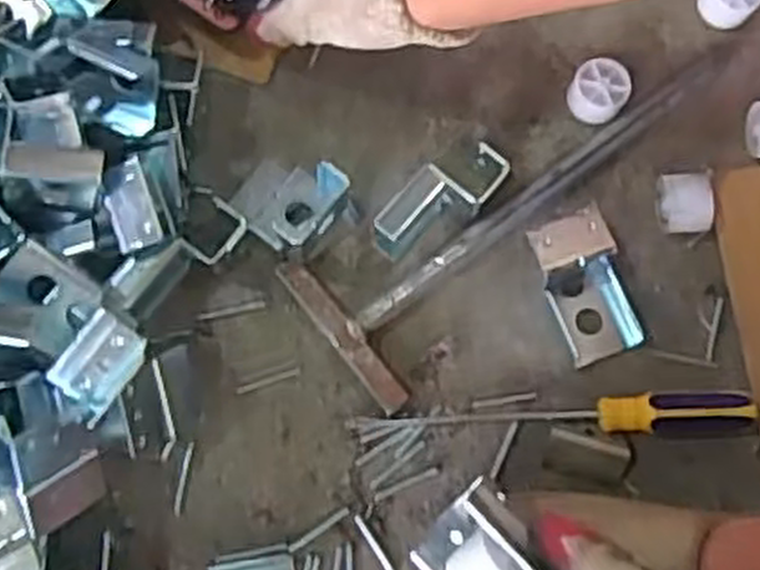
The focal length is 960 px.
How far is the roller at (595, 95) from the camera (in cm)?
59.7
